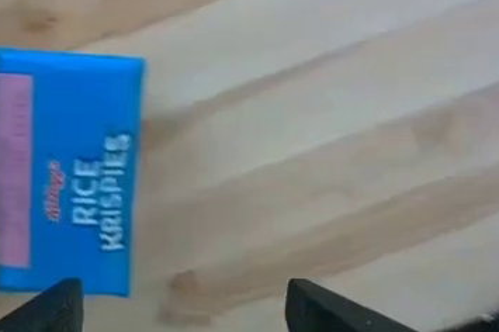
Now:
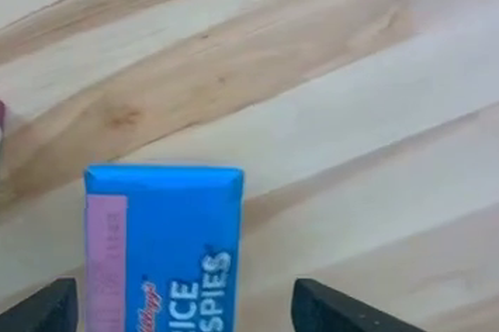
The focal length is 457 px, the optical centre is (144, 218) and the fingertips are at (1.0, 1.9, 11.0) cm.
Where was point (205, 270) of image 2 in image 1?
[106, 149]
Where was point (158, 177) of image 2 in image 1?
[65, 61]
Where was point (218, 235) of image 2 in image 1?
[119, 117]
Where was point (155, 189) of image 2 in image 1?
[61, 71]
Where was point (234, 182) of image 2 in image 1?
[135, 69]
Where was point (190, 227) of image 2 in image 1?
[93, 109]
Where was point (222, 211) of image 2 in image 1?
[124, 96]
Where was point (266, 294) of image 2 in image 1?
[175, 203]
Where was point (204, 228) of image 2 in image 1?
[106, 110]
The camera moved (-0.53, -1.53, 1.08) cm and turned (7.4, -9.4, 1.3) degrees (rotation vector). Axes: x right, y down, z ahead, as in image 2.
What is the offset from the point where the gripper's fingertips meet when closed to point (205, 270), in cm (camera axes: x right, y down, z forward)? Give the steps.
In image 1: (106, 149)
Lens distortion: small
Without the rotation = (106, 149) rotated by (-7.4, 9.4, -1.3) degrees = (180, 209)
Disparity in y = 209 - 270 = -61 px
Pixels from centre = 209 - 218 = -9 px
Depth = (focal length · move down - pixels from centre · move ahead) / disparity = (457 · (-1.53) - (-9) · 1.08) / (-61) = (-699.21 - (-9.72)) / (-61) = -689.49 / (-61) = 11.3 cm
Right of the camera = (x - centre x) · depth / focal length = (205 - 144) · 11.3 / 457 = 1.5 cm
Down from the camera = (y - centre y) · depth / focal length = (270 - 218) · 11.3 / 457 = 1.3 cm
Offset = (right, down, depth) - fingertips = (1.5, 1.3, 11.3) - (1.0, 1.9, 11.0) = (0.5, -0.6, 0.3) cm
Between the fingers? maybe
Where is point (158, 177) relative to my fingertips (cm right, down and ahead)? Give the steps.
In image 1: (65, 61)
Lens distortion: small
Without the rotation = (65, 61) rotated by (-7.4, 9.4, -1.3) degrees = (140, 127)
Disparity in y = 127 - 177 = -50 px
Pixels from centre = 127 - 218 = -91 px
Depth = (focal length · move down - pixels from centre · move ahead) / disparity = (457 · (-1.53) - (-91) · 1.08) / (-50) = (-699.21 - (-98.28)) / (-50) = -600.93 / (-50) = 12.0 cm
Right of the camera = (x - centre x) · depth / focal length = (158 - 144) · 12.0 / 457 = 0.4 cm
Down from the camera = (y - centre y) · depth / focal length = (177 - 218) · 12.0 / 457 = -1.1 cm
Offset = (right, down, depth) - fingertips = (0.4, -1.1, 12.0) - (1.0, 1.9, 11.0) = (-0.6, -3.0, 1.0) cm
Between the fingers? no
